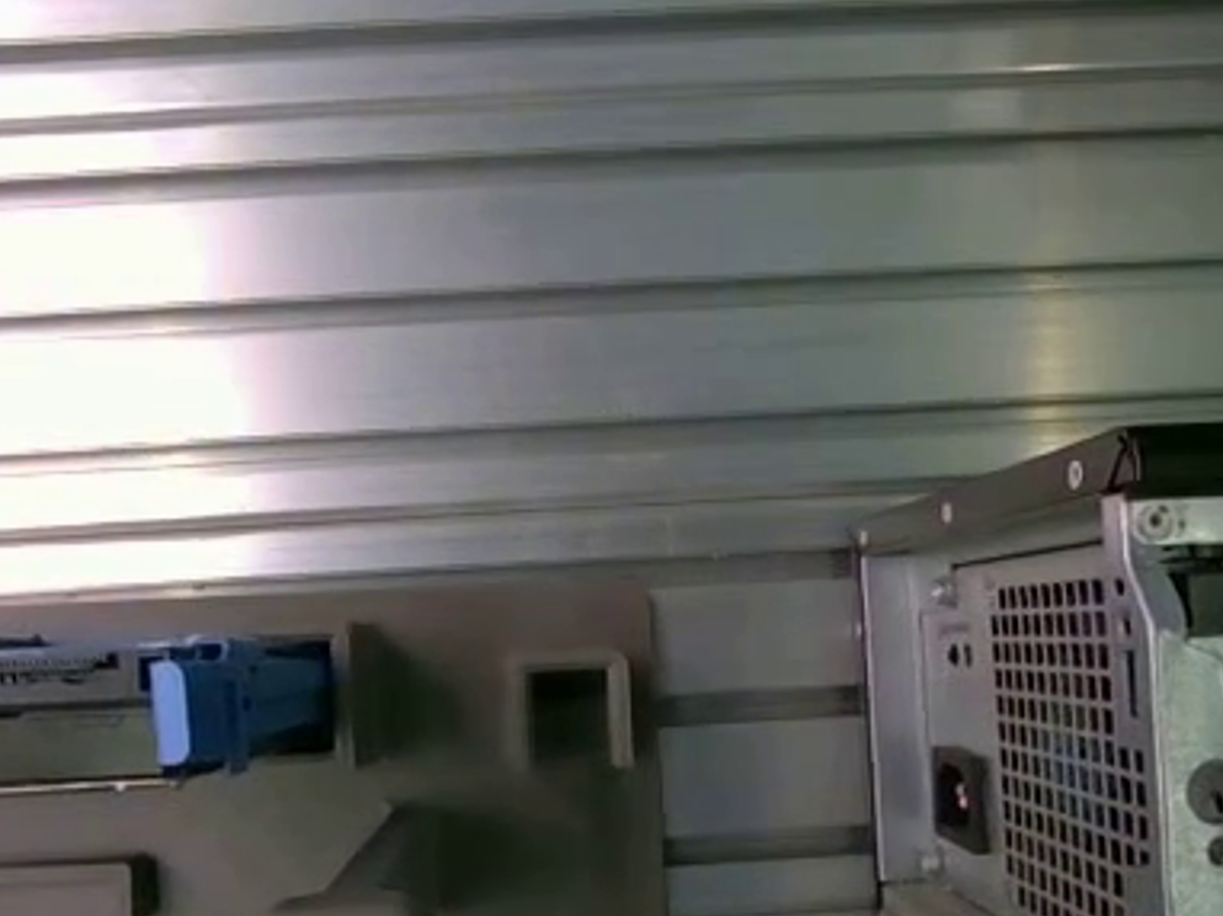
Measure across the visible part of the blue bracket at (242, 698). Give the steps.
Actual span ≈ 2.2 cm
Edges: (238, 641), (247, 762)
Span in the image = √((247 − 238)² + (762 − 641)²) = 121 px
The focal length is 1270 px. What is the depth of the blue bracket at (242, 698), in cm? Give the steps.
Distance = focal length × actual span / span in the image = 1270 × 2.2 / 121 = 23.1 cm
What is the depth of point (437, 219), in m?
0.37
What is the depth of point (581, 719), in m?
0.34
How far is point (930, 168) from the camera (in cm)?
37.0
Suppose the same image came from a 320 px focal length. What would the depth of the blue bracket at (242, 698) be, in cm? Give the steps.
Distance = focal length × actual span / span in the image = 320 × 2.2 / 121 = 5.8 cm
